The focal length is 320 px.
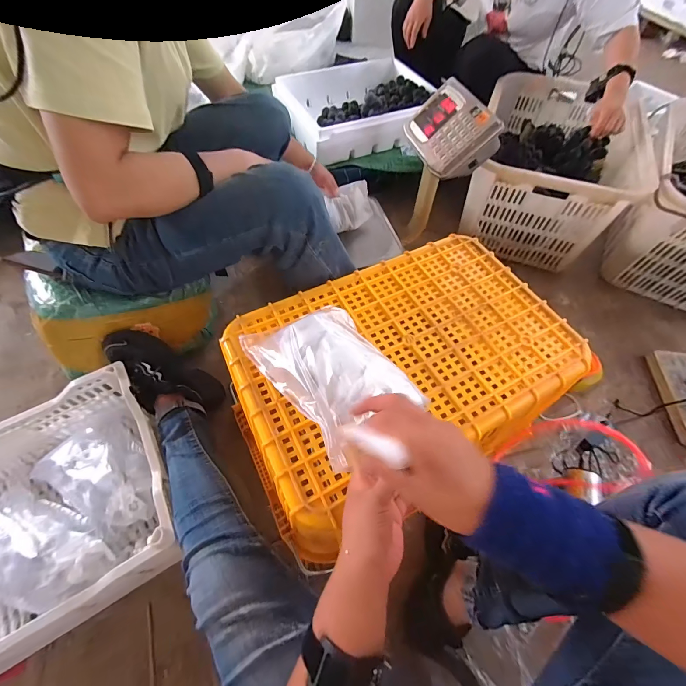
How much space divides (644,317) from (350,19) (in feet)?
4.865

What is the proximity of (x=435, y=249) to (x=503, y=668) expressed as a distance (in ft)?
2.255

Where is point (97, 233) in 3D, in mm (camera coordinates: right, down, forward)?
(-384, -171, 507)

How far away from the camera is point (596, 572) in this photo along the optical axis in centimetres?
22.0

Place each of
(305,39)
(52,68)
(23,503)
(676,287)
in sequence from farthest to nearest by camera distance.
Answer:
(305,39) → (676,287) → (23,503) → (52,68)

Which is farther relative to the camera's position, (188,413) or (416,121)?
(416,121)

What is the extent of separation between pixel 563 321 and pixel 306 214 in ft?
1.453

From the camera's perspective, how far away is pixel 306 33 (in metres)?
1.141

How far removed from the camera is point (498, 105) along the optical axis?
3.271ft

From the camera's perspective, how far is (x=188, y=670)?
52.2 centimetres

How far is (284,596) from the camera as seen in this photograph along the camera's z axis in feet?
1.252

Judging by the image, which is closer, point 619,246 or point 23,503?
point 23,503

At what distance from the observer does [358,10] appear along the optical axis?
123.5 cm

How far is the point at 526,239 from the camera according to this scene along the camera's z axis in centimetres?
88.5

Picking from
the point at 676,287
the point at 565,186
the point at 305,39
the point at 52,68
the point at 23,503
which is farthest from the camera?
the point at 305,39

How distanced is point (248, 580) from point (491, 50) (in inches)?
53.81

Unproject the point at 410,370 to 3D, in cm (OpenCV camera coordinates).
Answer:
(10.0, 4.0, 47.9)

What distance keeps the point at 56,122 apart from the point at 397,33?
121.4 cm

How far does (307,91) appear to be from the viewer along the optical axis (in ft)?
3.562

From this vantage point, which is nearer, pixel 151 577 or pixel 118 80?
pixel 118 80

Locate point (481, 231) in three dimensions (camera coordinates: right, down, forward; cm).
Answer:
(39.1, -31.4, 91.5)

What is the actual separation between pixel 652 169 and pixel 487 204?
0.336 meters

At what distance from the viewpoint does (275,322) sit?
1.686ft
